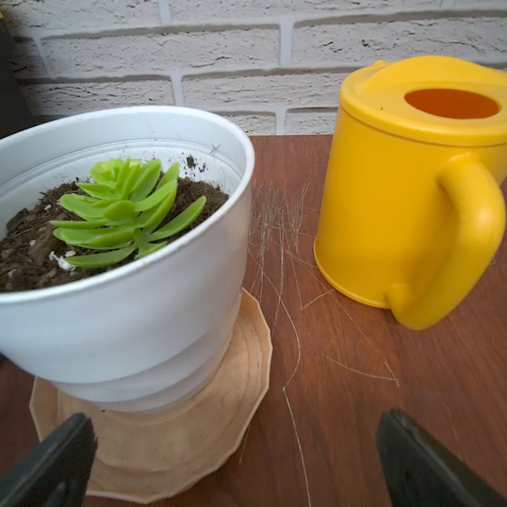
Query: Does the yellow watering can at (x=439, y=120) measure wider than 20 cm across? Return JSON.
Result: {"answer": false}
Query: What distance is the soil at (x=16, y=267) from the camera at in cm? A rough figure will do. Return JSON.
Result: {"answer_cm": 12}
Query: From the camera, how far is the yellow watering can at (x=439, y=120) in cm? A rough figure will do. Return JSON.
Result: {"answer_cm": 13}
